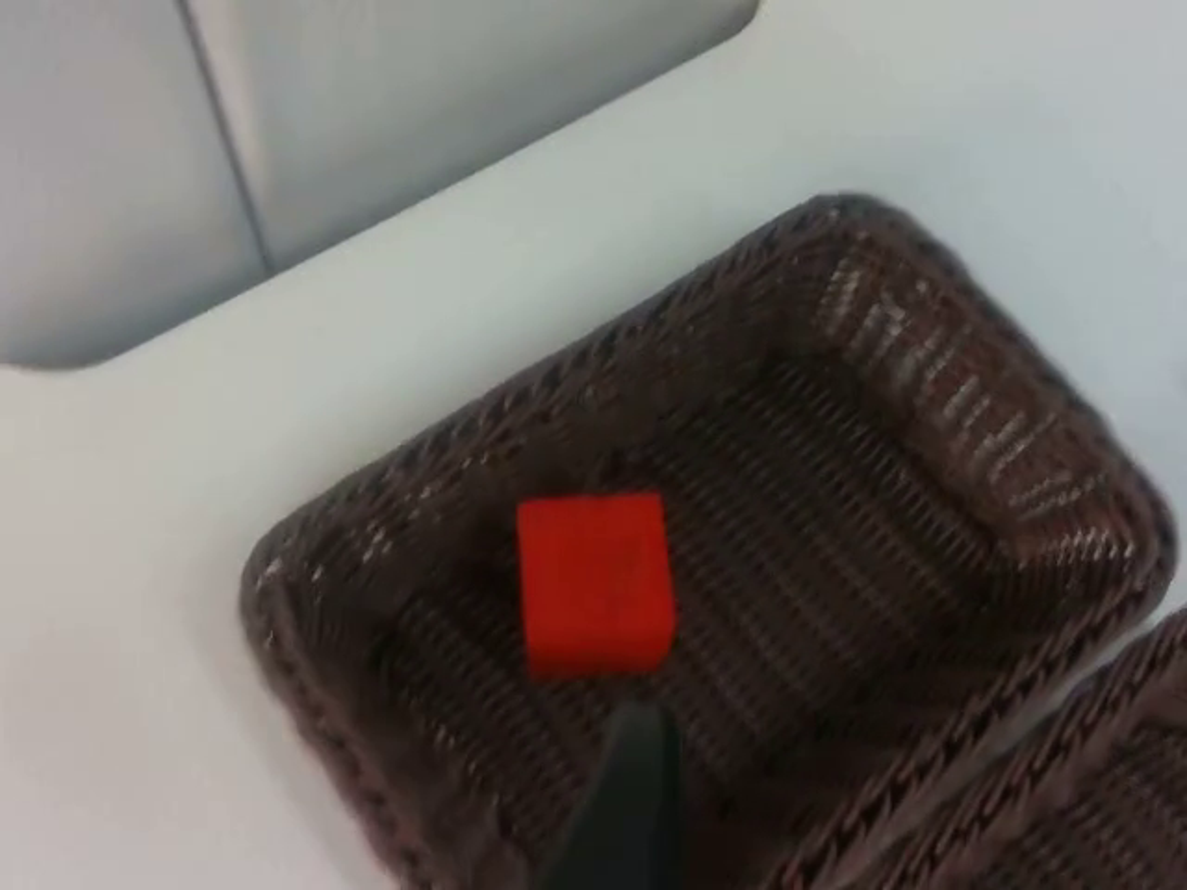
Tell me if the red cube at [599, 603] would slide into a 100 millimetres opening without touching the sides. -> yes
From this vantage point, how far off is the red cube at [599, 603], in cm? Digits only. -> 36.8
